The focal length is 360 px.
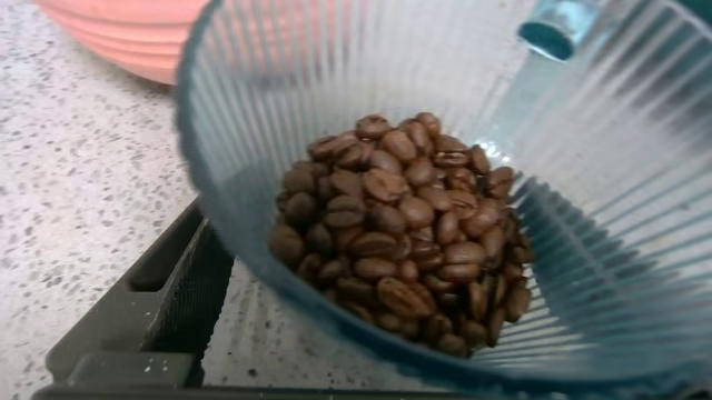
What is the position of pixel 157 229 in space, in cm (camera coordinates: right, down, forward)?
(-7.9, 1.3, 14.6)

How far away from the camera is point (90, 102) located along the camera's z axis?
7.00 inches

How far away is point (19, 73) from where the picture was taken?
7.22 inches

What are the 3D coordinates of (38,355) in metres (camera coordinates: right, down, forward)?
(-0.106, 0.053, 0.121)

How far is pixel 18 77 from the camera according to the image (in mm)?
183

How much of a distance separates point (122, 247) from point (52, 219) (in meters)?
0.03

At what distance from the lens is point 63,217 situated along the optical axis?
0.483 ft

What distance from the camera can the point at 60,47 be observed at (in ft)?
0.64

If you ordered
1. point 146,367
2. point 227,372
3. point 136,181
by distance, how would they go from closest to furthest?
point 146,367 → point 227,372 → point 136,181

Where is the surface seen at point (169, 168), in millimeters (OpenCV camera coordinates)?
(-81, -14, 161)

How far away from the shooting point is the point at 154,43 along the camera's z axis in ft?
0.44

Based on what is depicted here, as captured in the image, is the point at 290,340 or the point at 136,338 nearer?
the point at 136,338

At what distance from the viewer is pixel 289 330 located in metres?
0.13

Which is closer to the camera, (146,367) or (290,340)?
(146,367)

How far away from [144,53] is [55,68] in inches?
3.59

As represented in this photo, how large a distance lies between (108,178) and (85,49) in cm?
9.1

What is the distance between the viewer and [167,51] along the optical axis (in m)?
0.14

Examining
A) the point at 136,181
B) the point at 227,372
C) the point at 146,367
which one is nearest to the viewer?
the point at 146,367

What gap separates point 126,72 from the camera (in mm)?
189

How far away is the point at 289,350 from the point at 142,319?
67mm

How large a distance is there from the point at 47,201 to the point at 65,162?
0.066ft

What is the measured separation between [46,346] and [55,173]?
75 millimetres

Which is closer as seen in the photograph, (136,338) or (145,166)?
(136,338)
